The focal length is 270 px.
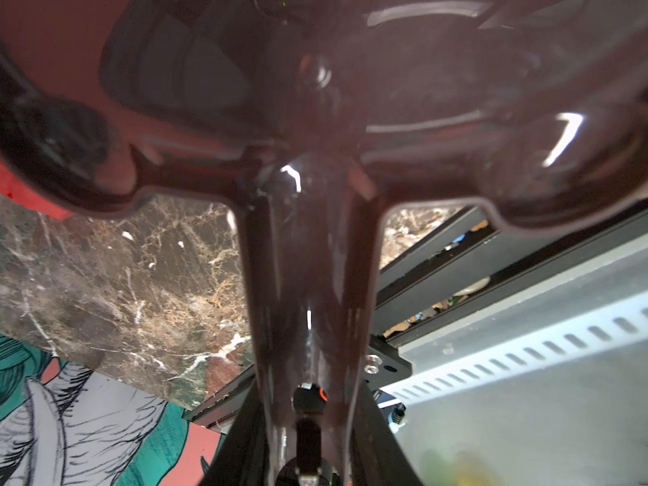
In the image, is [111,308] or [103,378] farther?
[103,378]

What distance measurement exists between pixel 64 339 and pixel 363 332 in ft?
1.299

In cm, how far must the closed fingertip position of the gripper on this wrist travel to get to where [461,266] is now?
9.8

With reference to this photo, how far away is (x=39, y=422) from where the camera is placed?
34.8 cm

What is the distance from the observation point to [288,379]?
0.066m

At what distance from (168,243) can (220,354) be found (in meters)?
0.136

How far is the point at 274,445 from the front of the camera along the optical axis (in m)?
0.067

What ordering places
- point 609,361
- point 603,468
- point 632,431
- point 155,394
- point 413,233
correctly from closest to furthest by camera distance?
point 413,233
point 609,361
point 632,431
point 603,468
point 155,394

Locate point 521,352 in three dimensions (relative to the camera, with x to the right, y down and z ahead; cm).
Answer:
(12.2, 6.4, 17.9)

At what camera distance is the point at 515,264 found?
13.9 cm

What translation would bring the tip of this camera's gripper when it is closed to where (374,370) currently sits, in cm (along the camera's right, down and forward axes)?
(4.3, 4.0, 11.2)

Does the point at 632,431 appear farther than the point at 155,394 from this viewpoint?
No

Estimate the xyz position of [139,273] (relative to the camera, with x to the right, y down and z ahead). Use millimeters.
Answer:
(-135, 21, 192)

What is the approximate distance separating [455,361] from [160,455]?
45.7cm

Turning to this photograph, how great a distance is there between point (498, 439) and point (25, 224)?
42.5 cm

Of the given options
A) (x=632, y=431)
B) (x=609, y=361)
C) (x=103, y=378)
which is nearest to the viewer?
(x=609, y=361)

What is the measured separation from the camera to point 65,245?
0.600 ft

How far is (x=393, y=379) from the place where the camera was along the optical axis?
0.698 ft

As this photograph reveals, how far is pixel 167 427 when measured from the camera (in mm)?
429

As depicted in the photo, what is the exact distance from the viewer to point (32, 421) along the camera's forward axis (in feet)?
1.133

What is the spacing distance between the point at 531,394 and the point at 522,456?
0.137 metres

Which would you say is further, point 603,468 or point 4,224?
point 603,468

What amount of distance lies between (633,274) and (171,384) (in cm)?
42.3

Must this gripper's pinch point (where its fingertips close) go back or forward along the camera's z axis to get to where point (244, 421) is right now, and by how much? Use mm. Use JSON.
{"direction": "back", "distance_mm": 31}

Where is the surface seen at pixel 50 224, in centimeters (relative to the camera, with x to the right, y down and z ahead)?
(-18.1, -1.2, 17.0)

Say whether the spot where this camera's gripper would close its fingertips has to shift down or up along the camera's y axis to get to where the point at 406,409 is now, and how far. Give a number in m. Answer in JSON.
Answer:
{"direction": "down", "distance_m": 0.098}

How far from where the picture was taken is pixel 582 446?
0.252 metres
